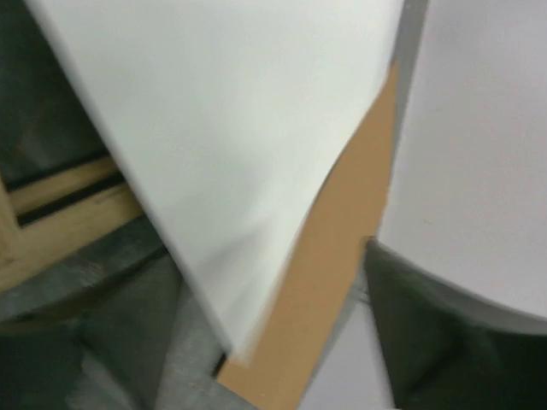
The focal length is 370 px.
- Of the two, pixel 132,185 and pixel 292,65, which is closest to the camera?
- That would be pixel 132,185.
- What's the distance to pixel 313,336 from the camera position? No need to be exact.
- About 0.49 m.
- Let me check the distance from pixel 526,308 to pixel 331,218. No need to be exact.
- About 0.51 m apart.
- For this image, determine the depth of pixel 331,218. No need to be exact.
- About 0.41 m.
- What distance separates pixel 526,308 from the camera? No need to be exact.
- Close to 0.67 m.
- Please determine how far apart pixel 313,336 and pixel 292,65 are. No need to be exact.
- 0.37 m or so.
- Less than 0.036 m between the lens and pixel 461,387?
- no
